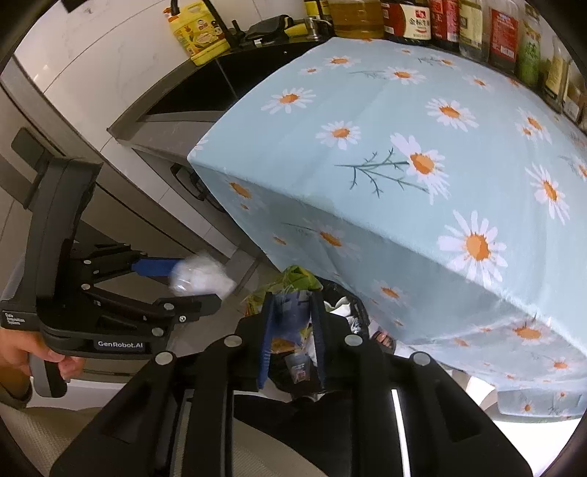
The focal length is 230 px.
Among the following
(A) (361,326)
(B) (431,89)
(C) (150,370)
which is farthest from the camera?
(A) (361,326)

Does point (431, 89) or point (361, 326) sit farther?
point (361, 326)

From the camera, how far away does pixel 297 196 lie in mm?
165

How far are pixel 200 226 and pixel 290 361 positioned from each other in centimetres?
69.4

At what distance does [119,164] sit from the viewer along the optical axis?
1.698ft

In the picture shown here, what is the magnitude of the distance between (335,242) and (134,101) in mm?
713

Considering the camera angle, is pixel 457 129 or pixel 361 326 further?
pixel 361 326

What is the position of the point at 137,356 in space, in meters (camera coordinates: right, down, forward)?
(-0.088, 0.065, 0.095)

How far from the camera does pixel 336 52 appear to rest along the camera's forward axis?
0.280 meters

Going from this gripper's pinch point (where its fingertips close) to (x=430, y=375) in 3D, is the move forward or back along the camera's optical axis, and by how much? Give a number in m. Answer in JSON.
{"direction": "back", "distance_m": 0.076}

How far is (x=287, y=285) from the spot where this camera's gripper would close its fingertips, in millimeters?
15

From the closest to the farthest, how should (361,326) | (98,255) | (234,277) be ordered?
(98,255) → (361,326) → (234,277)

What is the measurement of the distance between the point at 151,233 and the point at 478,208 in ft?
2.994

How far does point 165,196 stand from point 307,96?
0.688 metres

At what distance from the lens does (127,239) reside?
26.12 inches

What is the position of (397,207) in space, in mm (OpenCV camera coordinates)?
(71, -24, 137)

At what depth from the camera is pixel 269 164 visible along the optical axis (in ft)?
0.613

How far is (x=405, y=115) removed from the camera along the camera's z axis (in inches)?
6.79

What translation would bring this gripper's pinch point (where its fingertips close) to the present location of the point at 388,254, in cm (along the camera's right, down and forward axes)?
(6.9, -2.9, 2.2)

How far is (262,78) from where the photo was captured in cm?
51.6

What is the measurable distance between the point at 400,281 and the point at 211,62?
76.2 centimetres

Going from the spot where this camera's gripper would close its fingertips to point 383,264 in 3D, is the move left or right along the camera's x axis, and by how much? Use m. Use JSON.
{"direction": "right", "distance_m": 0.075}

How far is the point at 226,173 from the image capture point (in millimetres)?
206

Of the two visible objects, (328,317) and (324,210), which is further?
(324,210)

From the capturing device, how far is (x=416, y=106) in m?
0.175

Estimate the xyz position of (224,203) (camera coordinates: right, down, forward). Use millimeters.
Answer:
(-96, -57, 311)

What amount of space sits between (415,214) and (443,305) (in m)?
0.095
